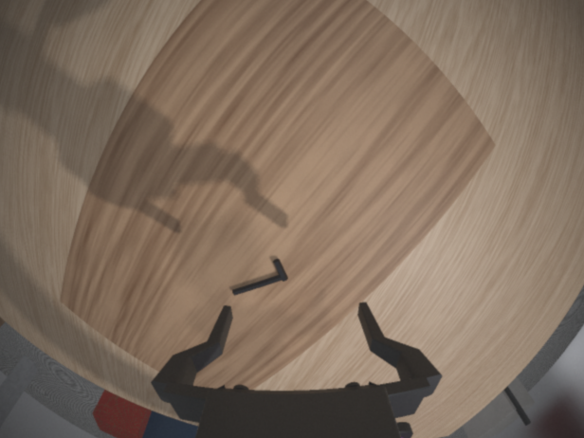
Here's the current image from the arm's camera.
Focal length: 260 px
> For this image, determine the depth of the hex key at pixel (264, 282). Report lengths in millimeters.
About 184 millimeters.
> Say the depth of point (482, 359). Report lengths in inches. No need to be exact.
I'd estimate 10 inches.
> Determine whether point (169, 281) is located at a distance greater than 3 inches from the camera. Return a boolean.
True
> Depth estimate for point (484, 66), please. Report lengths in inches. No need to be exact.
Roughly 5 inches from the viewpoint.
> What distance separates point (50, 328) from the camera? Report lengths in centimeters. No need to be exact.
Roughly 21 centimeters from the viewpoint.
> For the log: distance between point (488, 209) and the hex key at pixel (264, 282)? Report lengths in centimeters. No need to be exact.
Around 19 centimeters.
